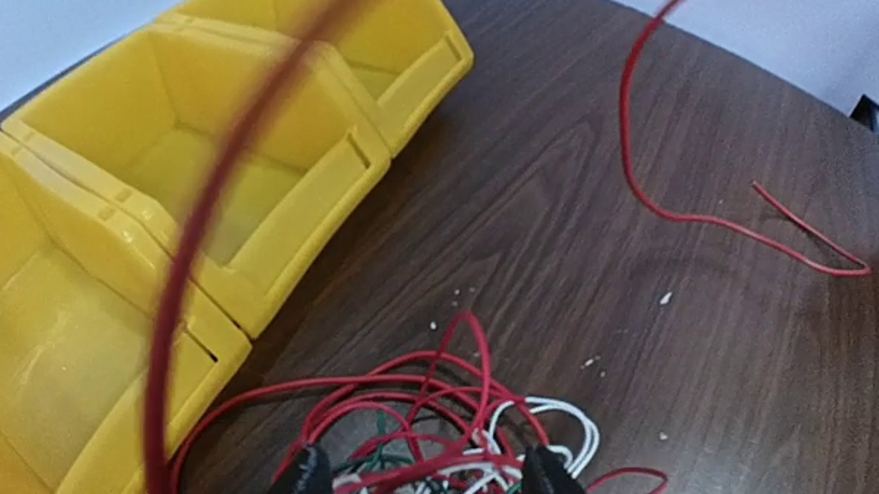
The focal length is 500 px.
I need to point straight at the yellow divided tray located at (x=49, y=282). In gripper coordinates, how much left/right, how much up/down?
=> Left: 212 mm, down: 42 mm.
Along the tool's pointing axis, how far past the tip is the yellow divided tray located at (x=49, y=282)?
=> About 123 mm.
